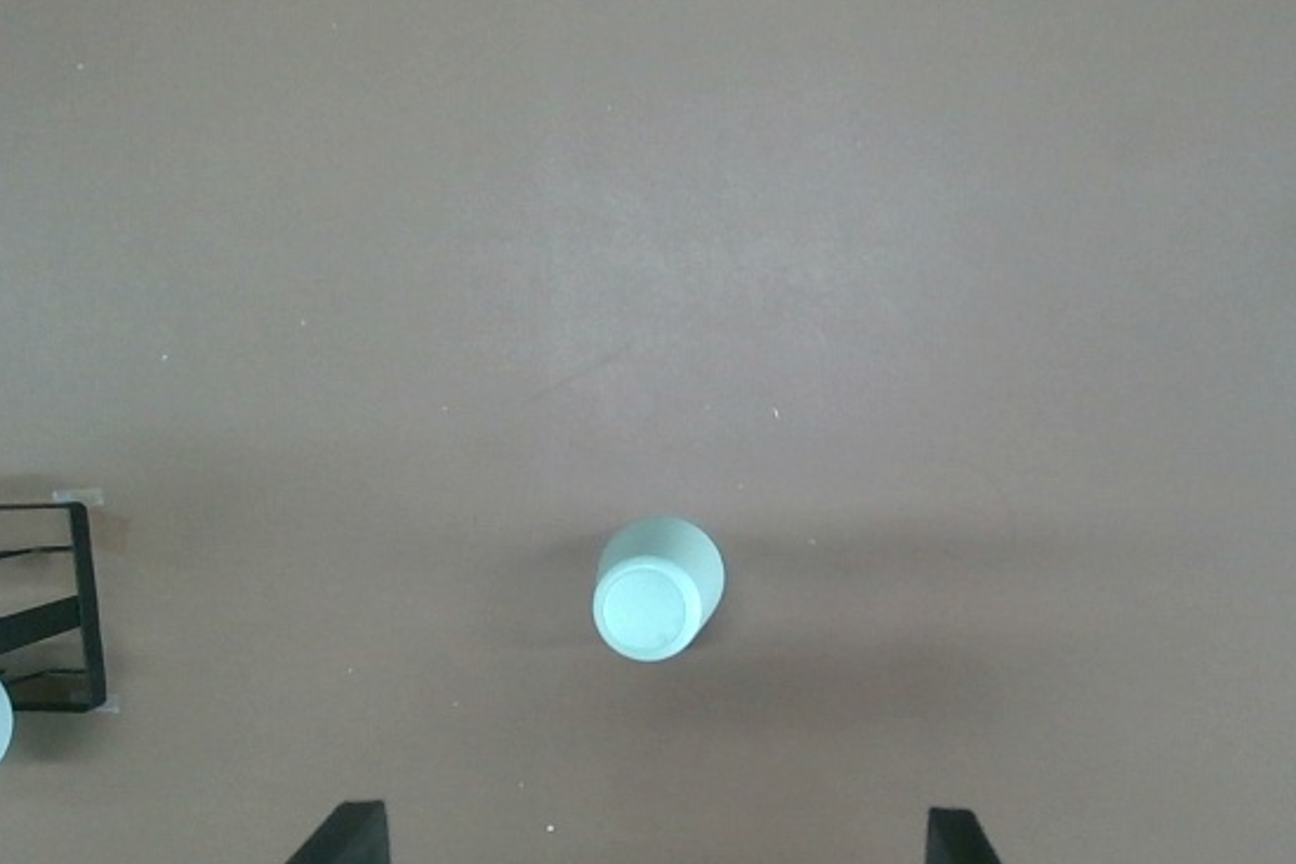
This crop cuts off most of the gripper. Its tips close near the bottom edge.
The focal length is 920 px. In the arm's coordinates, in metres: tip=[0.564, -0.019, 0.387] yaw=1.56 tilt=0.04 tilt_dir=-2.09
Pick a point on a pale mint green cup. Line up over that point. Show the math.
Pale mint green cup: pixel (660, 577)
Going straight down, the gripper lands at: (724, 534)
Error right in the image ≈ -0.030 m
Error up in the image ≈ -0.009 m
Image right, in the arm's axes = (cos(yaw), sin(yaw)) = (cos(1.56), sin(1.56)) = (0.011, 1.000)
Image up, in the arm's axes = (-sin(yaw), cos(yaw)) = (-1.000, 0.011)
Move = error right × image right + error up × image up = -0.030 × (0.011, 1.000) + (-0.009) × (-1.000, 0.011) = (0.009, -0.030) m
New position = tip + move = (0.564, -0.019) + (0.009, -0.030) = (0.573, -0.049) m
Distance to move = √(0.009² + (-0.030)²) = 0.031 m
Lined up already (within 0.02 m)? 0.031 ≥ 0.02, so no
